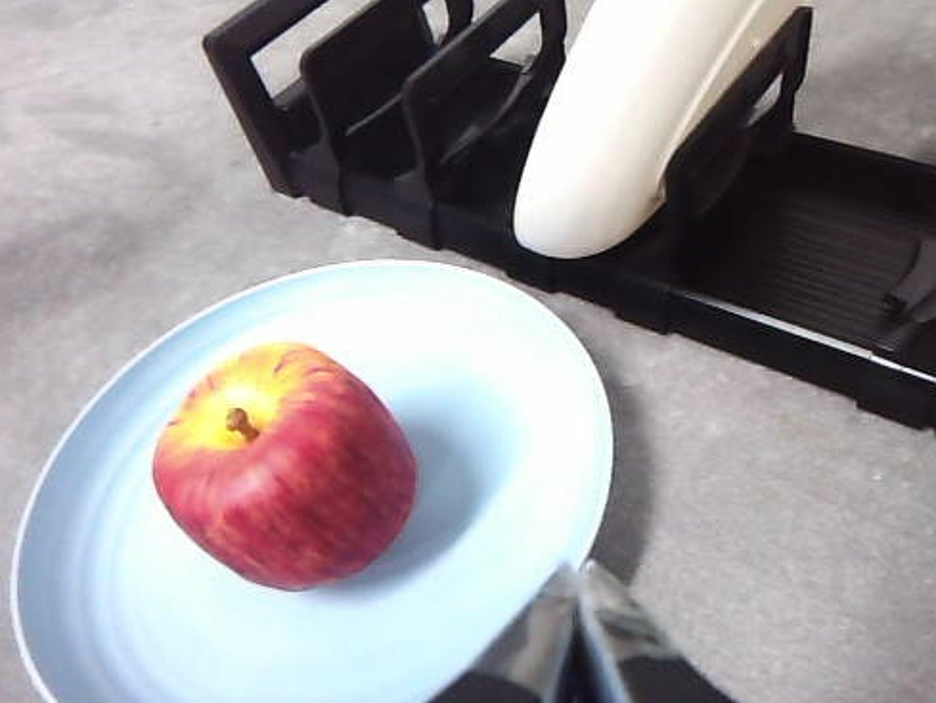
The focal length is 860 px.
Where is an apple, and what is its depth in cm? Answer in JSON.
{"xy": [284, 464], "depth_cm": 23.2}
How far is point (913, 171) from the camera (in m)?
0.35
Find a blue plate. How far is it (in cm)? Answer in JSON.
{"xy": [156, 652], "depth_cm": 27.4}
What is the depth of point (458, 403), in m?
0.32
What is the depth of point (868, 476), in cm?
28.9
